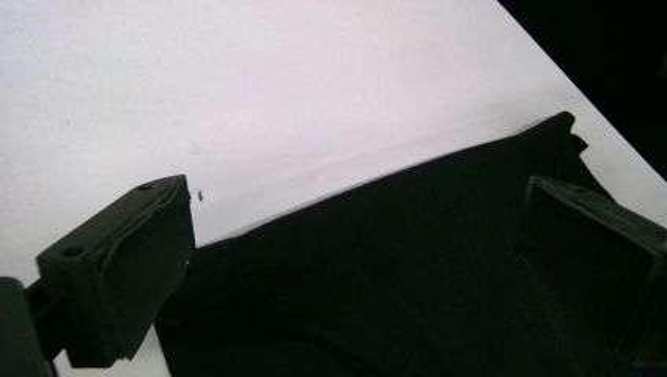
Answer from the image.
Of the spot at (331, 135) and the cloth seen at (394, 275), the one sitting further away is the spot at (331, 135).
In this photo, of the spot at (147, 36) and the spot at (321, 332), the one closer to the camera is the spot at (321, 332).
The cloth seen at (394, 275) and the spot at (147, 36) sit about 216 mm from each other.
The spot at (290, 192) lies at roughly 201 mm from the camera.
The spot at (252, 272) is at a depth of 169 mm.
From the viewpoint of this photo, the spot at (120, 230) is 66 mm away.
